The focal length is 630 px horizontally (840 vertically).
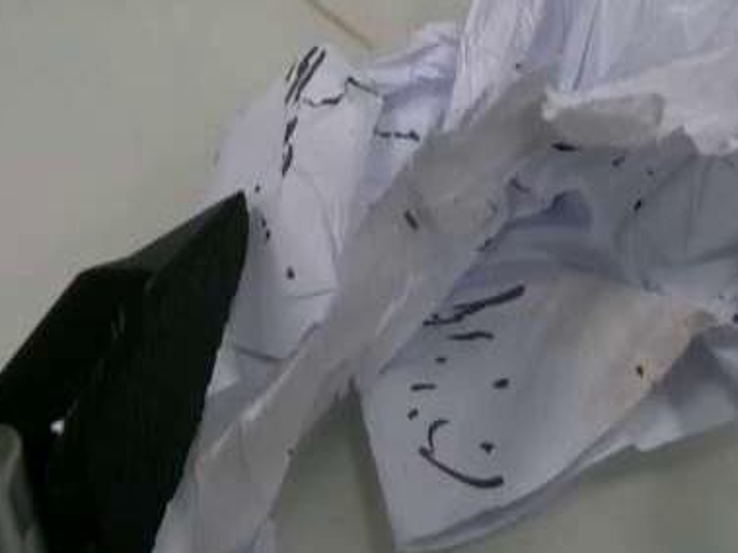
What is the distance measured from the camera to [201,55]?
0.619 feet

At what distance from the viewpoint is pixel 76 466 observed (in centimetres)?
7.5

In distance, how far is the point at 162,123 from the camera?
0.178m

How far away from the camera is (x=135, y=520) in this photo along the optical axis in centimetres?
8.6

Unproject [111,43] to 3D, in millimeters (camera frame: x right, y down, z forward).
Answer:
(-77, -53, 195)

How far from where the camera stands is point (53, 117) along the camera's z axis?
0.184 metres

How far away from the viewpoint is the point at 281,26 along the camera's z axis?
0.190 m

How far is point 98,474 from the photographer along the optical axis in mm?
78

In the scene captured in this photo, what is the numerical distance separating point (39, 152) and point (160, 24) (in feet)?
0.146

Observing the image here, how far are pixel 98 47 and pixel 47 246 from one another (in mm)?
55

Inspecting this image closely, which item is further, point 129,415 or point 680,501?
point 680,501

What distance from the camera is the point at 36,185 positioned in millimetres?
173

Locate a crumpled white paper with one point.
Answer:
(610,222)

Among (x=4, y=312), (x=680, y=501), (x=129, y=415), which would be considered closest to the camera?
(x=129, y=415)

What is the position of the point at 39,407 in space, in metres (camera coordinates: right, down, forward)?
(-0.036, 0.011, 0.075)

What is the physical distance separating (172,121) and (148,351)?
3.98 inches

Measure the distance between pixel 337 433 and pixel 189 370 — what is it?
0.043 metres

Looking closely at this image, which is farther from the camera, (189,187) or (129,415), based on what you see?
(189,187)
